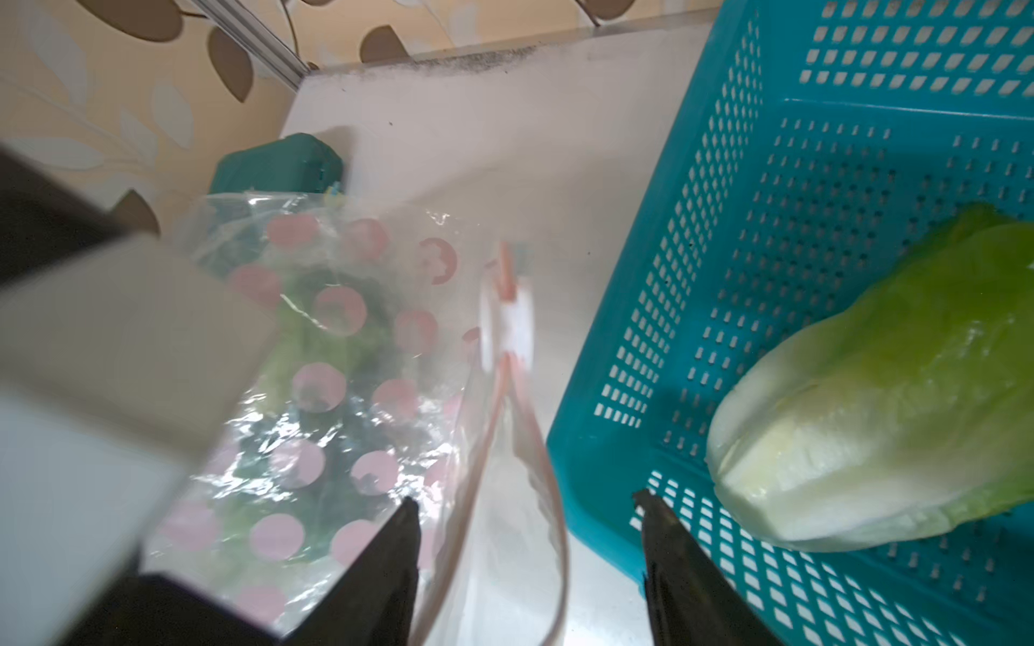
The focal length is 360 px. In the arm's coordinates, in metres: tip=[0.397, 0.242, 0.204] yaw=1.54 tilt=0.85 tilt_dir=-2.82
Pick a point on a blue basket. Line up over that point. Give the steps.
Blue basket: pixel (783, 167)
Spot straight below the gripper: (605, 483)
Offset right in the picture ≈ 0.134 m
Offset up in the picture ≈ 0.204 m
Picture right, in the arm's axes = (cos(yaw), sin(yaw)) = (cos(1.54), sin(1.54)) = (0.031, 1.000)
Picture up, in the arm's axes = (-sin(yaw), cos(yaw)) = (-1.000, 0.031)
Move = offset right × picture right + offset up × picture up = 0.134 × (0.031, 1.000) + 0.204 × (-1.000, 0.031) = (-0.200, 0.140) m
Goal = tip + move = (0.397, 0.242) + (-0.200, 0.140) = (0.197, 0.382) m
Length of the move = √((-0.200)² + 0.140²) = 0.244 m
Lined up to begin with (within 0.02 m)? 0.244 ≥ 0.02, so no
